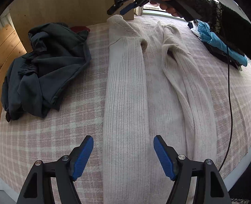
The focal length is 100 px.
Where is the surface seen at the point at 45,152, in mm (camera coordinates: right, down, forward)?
(-160, 98, 143)

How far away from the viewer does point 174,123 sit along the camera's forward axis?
15.3 centimetres

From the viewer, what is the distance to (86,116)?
173 mm

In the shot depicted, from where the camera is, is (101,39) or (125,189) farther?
(101,39)

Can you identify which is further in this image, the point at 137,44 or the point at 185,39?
the point at 185,39

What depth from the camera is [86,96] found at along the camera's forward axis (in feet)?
0.63

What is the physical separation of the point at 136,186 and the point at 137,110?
0.350 ft

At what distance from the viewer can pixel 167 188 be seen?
0.11 meters

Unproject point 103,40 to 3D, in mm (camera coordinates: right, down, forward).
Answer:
(-70, -198, 281)

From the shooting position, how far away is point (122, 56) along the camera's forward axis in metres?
0.20

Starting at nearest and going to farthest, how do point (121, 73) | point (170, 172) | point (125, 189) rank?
point (170, 172), point (125, 189), point (121, 73)

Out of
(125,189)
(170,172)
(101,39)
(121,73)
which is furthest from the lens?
(101,39)

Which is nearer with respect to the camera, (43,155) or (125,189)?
(125,189)

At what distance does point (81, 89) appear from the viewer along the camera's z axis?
0.20 meters

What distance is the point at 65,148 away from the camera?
14.8 centimetres

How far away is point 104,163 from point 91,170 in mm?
43

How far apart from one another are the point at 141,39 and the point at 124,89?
143 millimetres

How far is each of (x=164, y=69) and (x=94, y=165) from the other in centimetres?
21.6

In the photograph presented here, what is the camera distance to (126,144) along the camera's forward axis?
0.12m

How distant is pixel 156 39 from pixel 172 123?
0.822 ft

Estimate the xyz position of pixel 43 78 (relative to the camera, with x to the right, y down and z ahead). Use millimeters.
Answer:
(-174, -54, 166)

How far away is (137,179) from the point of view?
105 mm

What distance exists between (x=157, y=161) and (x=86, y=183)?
12.1 cm
